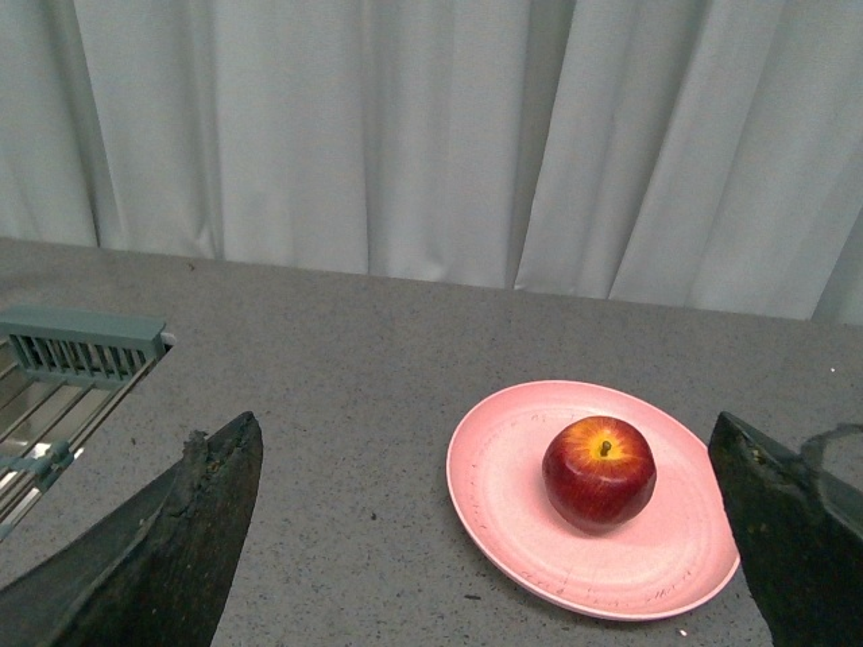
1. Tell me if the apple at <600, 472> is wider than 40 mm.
yes
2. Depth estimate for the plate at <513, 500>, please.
429 mm
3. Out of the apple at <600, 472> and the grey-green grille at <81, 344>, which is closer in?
the apple
